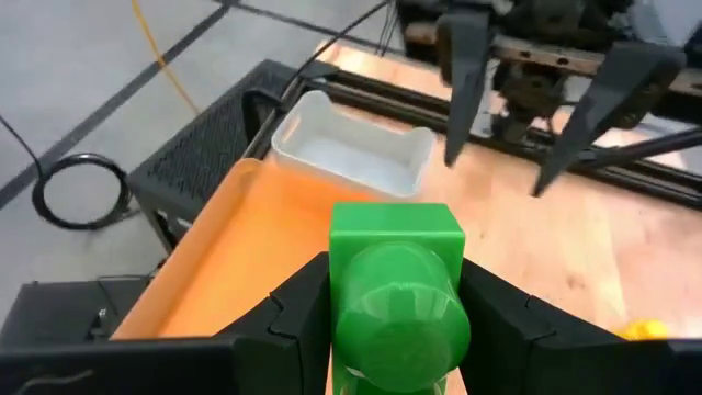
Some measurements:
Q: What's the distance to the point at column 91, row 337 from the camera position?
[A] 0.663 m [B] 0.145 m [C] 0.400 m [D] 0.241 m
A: A
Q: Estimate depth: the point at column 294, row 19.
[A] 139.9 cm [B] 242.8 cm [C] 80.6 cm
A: B
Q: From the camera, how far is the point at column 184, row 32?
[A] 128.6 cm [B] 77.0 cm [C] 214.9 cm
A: C
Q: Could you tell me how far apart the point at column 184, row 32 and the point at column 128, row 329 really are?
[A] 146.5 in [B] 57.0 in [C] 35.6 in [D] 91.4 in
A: D
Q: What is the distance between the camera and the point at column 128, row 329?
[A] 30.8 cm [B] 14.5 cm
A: A
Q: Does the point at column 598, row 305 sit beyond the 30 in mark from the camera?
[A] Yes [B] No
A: B
